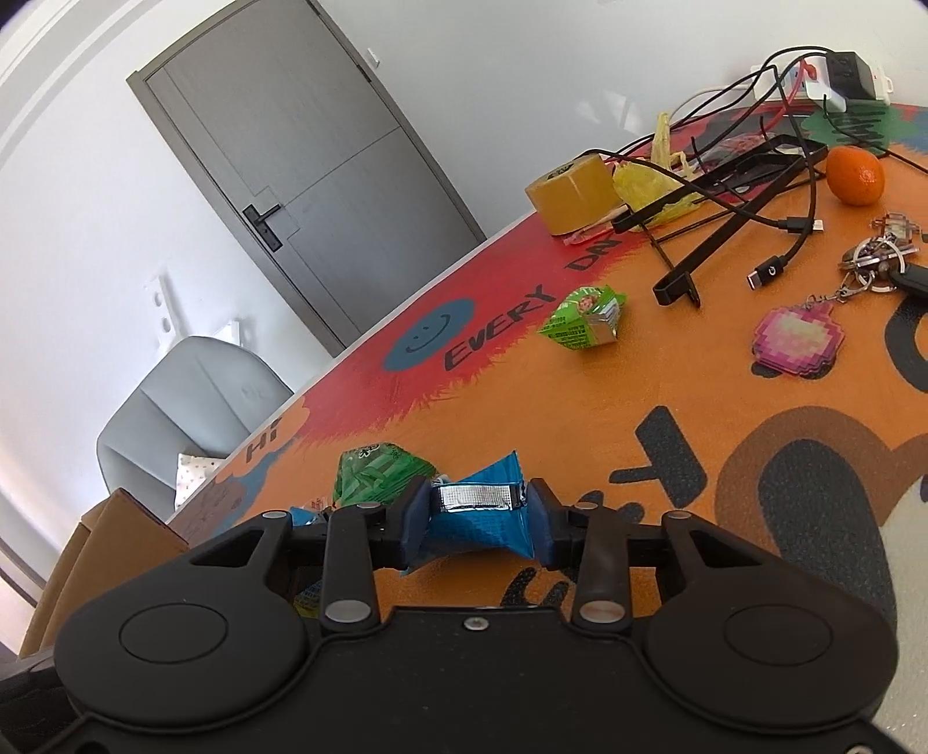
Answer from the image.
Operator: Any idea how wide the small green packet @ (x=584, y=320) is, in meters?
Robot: ~0.030 m.
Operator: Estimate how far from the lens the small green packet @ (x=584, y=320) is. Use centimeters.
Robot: ~19.9 cm.
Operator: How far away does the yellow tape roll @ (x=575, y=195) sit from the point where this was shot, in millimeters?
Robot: ~339 mm.
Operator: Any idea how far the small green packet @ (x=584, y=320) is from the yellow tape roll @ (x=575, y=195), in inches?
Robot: ~7.6 in.
